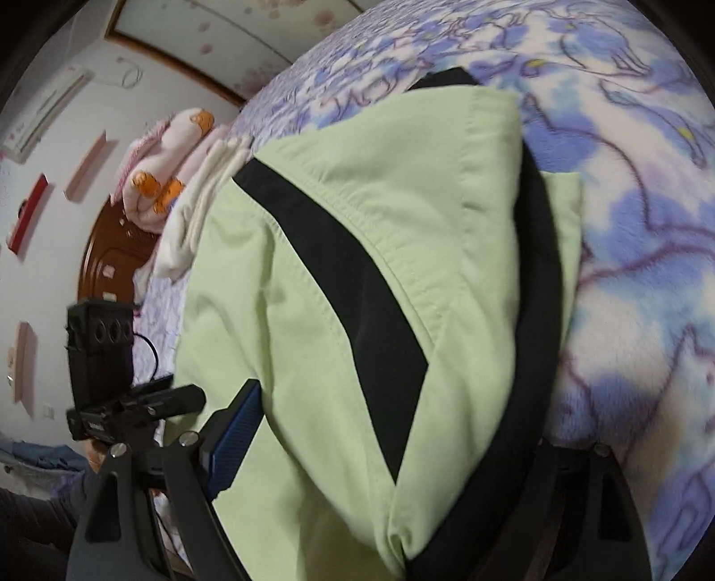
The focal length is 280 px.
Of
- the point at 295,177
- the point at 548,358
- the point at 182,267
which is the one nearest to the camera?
the point at 548,358

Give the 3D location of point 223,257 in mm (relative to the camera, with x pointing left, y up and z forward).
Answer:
(89, 33, 163)

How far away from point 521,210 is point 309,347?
3.73 inches

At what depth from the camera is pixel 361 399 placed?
0.284 ft

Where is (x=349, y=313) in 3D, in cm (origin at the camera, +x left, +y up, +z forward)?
(0.3, -0.2, 10.0)

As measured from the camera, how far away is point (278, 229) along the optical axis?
139 mm

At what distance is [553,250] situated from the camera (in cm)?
7.0

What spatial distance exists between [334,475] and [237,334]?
3.27 inches

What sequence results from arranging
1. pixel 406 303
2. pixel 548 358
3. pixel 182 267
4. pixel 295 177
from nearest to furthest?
pixel 548 358 → pixel 406 303 → pixel 295 177 → pixel 182 267

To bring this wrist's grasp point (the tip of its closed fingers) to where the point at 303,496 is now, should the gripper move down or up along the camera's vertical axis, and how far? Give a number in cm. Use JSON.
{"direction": "down", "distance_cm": 4.0}

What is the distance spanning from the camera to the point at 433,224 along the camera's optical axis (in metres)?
0.086

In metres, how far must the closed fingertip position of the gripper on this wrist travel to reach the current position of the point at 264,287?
0.067

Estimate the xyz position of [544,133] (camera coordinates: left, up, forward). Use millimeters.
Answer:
(-84, 78, 83)

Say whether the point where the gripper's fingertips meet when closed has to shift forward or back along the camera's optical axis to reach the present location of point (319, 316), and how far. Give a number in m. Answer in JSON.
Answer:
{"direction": "back", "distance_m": 0.020}

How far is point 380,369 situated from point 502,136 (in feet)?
0.283

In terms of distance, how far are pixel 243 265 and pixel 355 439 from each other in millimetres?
109

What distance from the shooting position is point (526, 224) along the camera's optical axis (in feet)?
0.245

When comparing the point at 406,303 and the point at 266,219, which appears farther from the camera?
the point at 266,219

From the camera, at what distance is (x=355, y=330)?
3.79 inches

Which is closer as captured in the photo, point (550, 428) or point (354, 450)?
point (550, 428)

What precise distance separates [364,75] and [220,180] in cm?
32.6

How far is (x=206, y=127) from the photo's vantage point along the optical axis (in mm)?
1053

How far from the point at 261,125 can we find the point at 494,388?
648 mm

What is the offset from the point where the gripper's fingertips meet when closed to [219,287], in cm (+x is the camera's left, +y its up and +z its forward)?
(8.6, 4.9, 2.4)

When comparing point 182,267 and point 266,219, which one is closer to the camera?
point 266,219

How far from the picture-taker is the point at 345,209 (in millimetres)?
112

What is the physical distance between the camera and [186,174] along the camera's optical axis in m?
1.005
